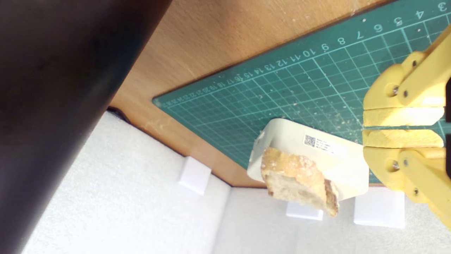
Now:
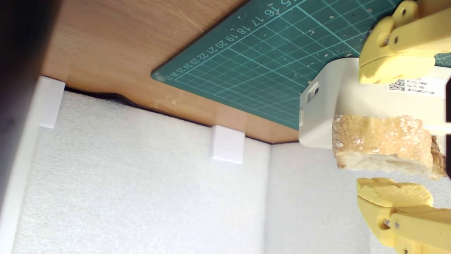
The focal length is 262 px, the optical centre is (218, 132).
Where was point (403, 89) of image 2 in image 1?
[313, 146]
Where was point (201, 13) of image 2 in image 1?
[197, 68]
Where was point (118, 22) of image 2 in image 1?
[144, 60]
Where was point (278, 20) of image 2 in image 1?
[242, 84]
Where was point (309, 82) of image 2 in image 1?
[260, 131]
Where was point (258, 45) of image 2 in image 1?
[229, 96]
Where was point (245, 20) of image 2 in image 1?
[222, 79]
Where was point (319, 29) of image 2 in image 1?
[265, 96]
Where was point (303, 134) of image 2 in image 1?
[250, 167]
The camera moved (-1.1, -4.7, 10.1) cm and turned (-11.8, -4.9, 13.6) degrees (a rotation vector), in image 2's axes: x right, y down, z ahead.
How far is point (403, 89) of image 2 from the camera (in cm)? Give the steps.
In image 1: (313, 146)
Lens distortion: small
Corrected for the turn = (313, 146) rotated by (11.8, 4.9, -13.6) degrees = (335, 65)
Shift in x = 335 - 403 = -68 px
Pixels from centre = 335 - 218 = 117 px
Depth = (focal length * move right - pixels from centre * move ahead) / shift = (262 * (-1.1) - 117 * 10.1) / (-68) = (-288.2 - 1181.7) / (-68) = -1469.9 / (-68) = 21.6 cm
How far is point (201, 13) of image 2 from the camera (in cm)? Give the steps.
In image 1: (197, 68)
Lens distortion: small
Corrected for the turn = (197, 68) rotated by (11.8, 4.9, -13.6) degrees = (196, 13)
Shift in x = 196 - 201 = -5 px, too small to triangulate
Depth by eye ~ 19.7 cm
